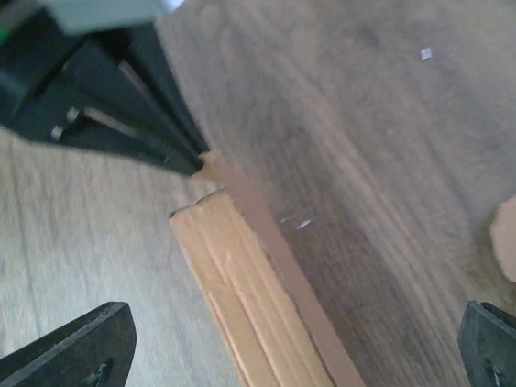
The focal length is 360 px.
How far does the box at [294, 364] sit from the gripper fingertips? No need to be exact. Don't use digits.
nine centimetres
